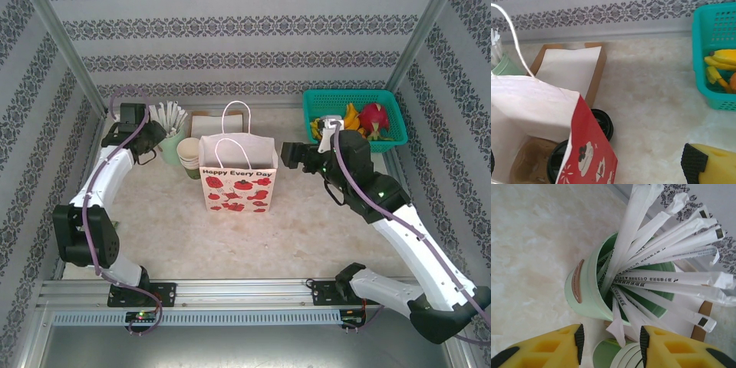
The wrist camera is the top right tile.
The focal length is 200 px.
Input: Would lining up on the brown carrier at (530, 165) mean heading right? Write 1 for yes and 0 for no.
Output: 0
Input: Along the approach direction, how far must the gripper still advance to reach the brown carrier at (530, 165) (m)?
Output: I'd say 0.248m.
